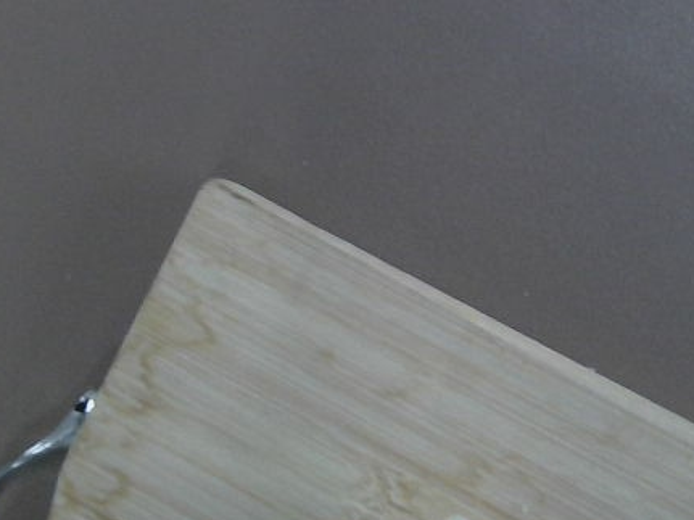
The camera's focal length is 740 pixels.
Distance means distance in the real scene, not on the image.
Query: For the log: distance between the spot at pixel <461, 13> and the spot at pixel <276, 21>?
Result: 48 mm
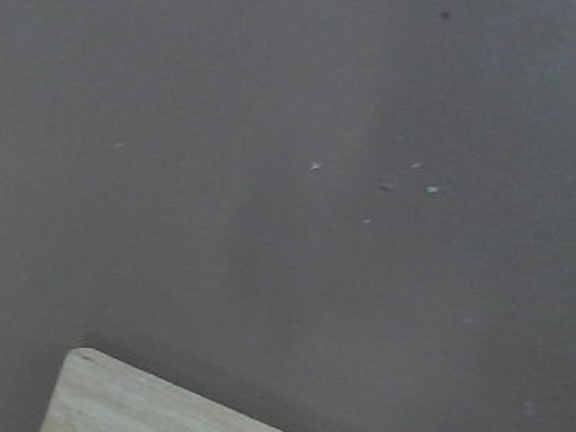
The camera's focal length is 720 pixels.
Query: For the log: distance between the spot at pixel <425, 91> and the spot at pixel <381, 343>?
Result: 93 mm
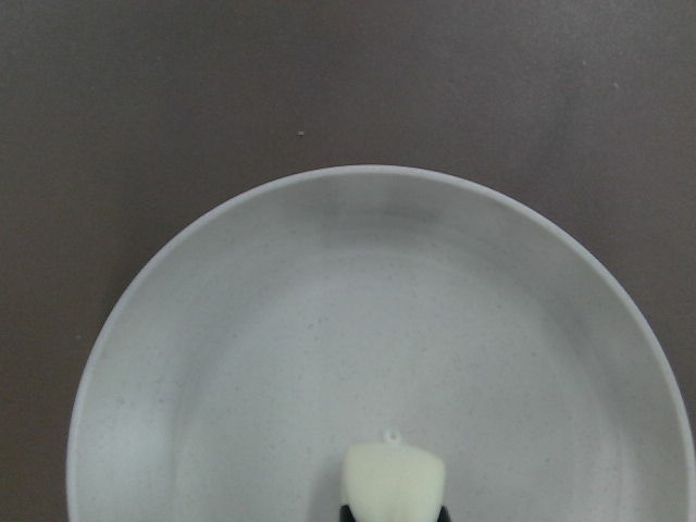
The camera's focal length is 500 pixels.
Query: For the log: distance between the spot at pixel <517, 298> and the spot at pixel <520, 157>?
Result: 53 mm
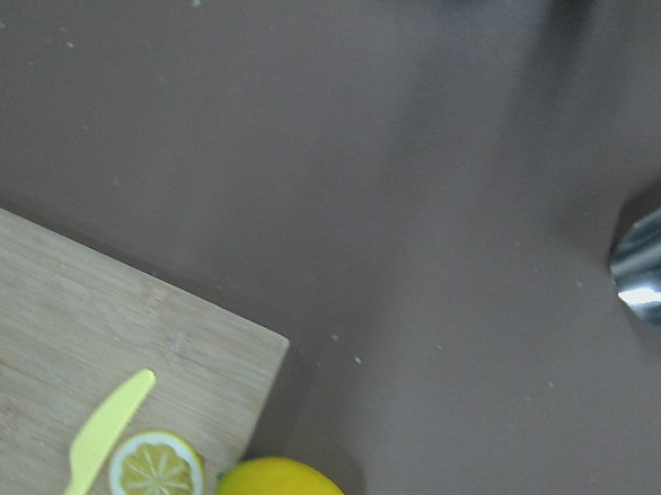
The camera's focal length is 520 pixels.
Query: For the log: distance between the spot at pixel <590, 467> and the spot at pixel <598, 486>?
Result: 12 mm
